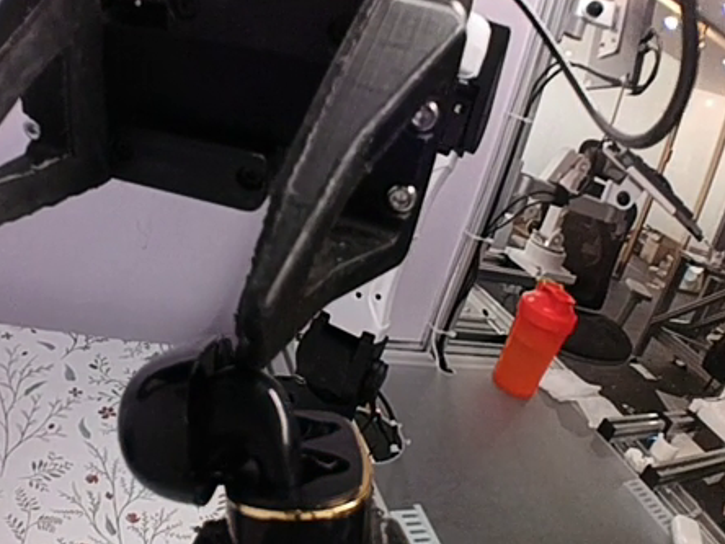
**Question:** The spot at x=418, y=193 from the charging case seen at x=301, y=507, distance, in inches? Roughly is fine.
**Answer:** about 3 in

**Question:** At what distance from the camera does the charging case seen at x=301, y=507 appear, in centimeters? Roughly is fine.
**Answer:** about 7 cm

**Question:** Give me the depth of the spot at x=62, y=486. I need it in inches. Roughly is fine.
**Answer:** about 16 in

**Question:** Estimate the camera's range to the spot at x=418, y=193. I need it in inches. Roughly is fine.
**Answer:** about 5 in

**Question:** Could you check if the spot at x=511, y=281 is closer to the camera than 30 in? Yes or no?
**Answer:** no

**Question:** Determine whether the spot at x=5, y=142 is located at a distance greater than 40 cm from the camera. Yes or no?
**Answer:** yes

